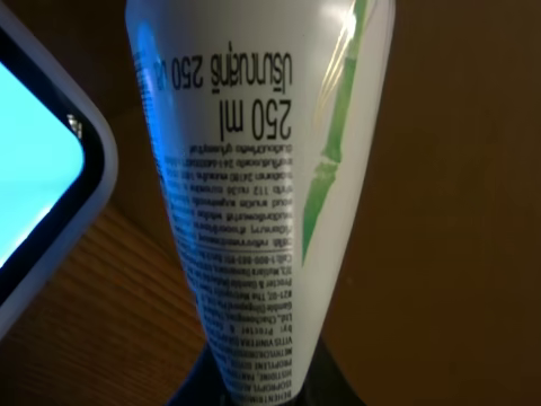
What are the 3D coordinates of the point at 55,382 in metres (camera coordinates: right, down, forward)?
(-0.103, 0.086, 0.172)

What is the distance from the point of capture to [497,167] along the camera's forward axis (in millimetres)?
197

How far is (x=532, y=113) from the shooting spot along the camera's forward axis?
174 mm

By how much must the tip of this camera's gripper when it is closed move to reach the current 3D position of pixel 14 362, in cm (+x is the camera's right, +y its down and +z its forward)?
(-11.1, 3.6, 6.3)

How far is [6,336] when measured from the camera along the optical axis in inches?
6.20

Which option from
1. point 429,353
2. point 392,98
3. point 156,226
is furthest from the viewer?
point 429,353

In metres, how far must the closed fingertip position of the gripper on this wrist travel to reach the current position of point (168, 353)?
0.174

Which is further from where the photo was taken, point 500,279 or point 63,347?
point 500,279

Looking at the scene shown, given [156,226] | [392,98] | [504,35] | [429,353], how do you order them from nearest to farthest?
[504,35] → [392,98] → [156,226] → [429,353]

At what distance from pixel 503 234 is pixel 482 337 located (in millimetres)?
128

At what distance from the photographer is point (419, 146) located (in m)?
0.195

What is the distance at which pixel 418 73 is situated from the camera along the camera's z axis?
16.8 cm

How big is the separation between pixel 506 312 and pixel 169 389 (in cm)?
25.6

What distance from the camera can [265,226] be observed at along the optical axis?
59mm

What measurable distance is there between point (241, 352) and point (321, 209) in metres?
0.027

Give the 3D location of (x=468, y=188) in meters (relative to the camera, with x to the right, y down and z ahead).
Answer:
(0.113, -0.008, 0.210)

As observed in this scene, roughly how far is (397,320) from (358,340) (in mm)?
48

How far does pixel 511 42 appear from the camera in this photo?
15.5 cm

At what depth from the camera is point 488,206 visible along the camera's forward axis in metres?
0.217

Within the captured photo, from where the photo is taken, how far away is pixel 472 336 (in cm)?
31.1

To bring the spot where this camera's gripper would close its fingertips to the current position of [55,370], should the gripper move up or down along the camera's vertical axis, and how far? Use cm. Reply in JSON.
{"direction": "down", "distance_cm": 4.6}

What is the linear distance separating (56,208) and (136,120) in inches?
4.15

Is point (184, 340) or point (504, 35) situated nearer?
point (504, 35)

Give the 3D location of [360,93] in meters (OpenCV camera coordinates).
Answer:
(0.015, -0.019, 0.062)

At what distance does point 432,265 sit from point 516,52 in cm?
14.9

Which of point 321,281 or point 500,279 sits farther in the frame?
point 500,279

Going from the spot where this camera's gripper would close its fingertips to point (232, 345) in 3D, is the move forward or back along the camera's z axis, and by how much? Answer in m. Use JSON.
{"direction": "back", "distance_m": 0.034}
